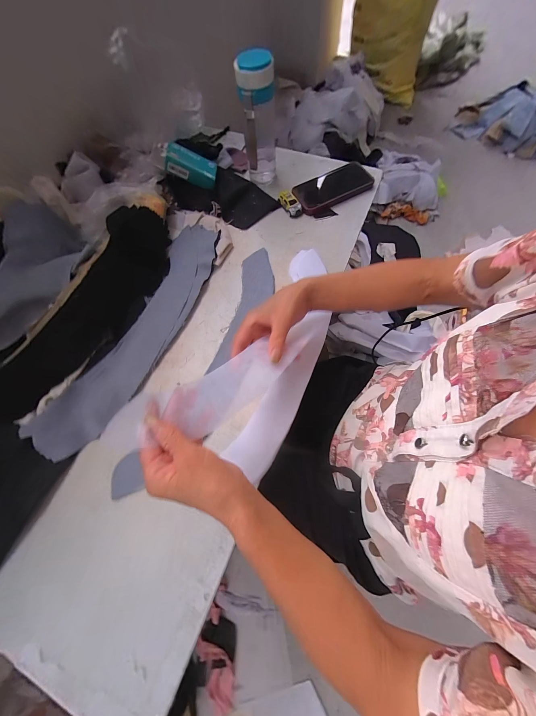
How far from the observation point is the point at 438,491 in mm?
187

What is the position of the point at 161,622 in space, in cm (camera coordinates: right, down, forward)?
(-13.5, 33.6, 30.9)

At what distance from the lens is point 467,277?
0.878 feet

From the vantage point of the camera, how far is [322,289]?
0.33 meters

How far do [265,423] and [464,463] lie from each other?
0.24 meters

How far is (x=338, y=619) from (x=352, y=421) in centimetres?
24.6

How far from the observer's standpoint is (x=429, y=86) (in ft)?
4.17

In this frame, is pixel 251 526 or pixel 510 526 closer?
pixel 510 526

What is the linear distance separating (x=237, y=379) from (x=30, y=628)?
1.358 ft

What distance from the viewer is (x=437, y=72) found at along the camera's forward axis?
1.28m

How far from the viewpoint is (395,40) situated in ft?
3.79

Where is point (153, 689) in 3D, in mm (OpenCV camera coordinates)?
(-135, 392, 287)

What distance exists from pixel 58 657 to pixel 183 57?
3.086 feet

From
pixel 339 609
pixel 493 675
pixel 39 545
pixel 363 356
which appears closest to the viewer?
pixel 493 675

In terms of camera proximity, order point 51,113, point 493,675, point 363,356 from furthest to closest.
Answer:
point 363,356, point 51,113, point 493,675

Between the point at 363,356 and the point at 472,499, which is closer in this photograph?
the point at 472,499

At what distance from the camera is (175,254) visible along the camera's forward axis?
0.49 m

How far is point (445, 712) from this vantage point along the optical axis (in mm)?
148

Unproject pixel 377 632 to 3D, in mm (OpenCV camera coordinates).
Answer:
(95, 240, 212)

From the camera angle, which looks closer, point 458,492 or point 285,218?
point 458,492

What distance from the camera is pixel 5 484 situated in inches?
14.69

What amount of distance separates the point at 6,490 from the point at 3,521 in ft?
0.14

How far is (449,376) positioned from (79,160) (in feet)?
2.33
